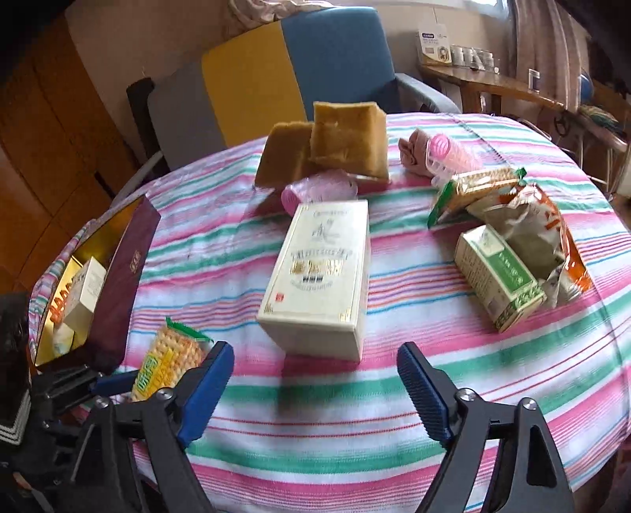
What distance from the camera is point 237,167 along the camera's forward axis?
35.5 cm

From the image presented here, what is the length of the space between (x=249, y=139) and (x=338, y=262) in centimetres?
97.6

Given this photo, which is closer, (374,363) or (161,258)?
(374,363)

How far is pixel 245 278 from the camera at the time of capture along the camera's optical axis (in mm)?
208

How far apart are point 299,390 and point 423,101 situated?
696 mm

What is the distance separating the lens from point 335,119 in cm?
18.5

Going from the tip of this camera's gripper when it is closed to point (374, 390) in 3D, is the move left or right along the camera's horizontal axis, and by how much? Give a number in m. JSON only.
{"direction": "right", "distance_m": 0.034}

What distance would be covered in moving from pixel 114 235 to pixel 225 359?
0.428 metres

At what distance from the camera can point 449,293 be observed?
0.151 meters

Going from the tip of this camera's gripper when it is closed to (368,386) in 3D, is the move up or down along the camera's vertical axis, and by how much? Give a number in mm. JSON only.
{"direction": "down", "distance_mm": 28}

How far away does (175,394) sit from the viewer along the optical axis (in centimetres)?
6.9

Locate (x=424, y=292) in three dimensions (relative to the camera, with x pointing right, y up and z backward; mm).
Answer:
(76, -10, -157)

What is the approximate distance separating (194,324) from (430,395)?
0.620 feet

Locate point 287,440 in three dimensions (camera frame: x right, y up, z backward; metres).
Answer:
(-0.016, -0.096, -0.119)

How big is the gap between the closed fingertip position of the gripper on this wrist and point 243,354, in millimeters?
64

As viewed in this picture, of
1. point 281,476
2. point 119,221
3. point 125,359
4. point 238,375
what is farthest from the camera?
point 119,221

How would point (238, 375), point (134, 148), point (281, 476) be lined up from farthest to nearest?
point (134, 148), point (238, 375), point (281, 476)

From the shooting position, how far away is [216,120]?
2.662 ft

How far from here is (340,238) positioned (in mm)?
140

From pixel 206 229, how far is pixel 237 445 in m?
0.245

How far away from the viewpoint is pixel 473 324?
0.436 ft

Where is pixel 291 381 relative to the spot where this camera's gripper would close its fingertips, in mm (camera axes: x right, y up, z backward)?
(-16, -29, -13)

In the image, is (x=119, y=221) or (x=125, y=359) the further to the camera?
(x=119, y=221)

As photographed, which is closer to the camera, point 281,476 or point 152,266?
point 281,476

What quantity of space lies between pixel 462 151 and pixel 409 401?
20.6 centimetres

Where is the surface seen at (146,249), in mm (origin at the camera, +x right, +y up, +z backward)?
(-243, 40, -286)

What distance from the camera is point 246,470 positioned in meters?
0.110
